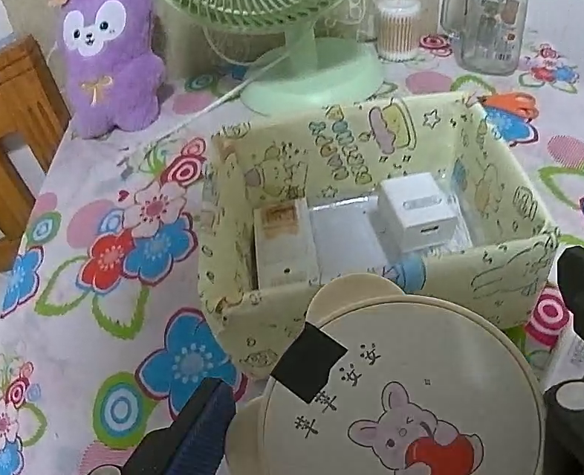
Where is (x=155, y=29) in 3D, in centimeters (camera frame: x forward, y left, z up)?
(56.1, 19.7, 28.0)

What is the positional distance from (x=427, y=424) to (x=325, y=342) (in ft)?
0.11

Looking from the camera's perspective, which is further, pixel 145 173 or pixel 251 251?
pixel 145 173

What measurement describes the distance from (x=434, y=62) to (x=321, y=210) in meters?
0.30

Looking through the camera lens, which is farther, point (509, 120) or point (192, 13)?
point (509, 120)

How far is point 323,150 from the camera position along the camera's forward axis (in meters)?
0.34

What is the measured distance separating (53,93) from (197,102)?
0.23 meters

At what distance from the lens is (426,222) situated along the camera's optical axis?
28.1 centimetres

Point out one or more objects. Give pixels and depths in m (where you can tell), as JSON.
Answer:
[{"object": "cream round lid", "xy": [401, 442], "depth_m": 0.100}, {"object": "purple plush toy", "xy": [109, 44], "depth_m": 0.476}, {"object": "yellow storage box", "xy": [379, 227]}, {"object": "floral tablecloth", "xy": [111, 338], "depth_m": 0.346}]

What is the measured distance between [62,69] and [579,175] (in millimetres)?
669

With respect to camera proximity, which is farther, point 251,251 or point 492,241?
point 251,251

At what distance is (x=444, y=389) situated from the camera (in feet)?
0.34

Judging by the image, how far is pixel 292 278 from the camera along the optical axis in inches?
12.45

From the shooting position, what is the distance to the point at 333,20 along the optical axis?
23.08 inches

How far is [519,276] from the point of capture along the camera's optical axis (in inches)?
9.15

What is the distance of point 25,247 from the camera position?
1.451 feet

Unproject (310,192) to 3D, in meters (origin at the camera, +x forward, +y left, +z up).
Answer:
(0.366, -0.015, 0.036)

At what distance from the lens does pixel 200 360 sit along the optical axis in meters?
0.32
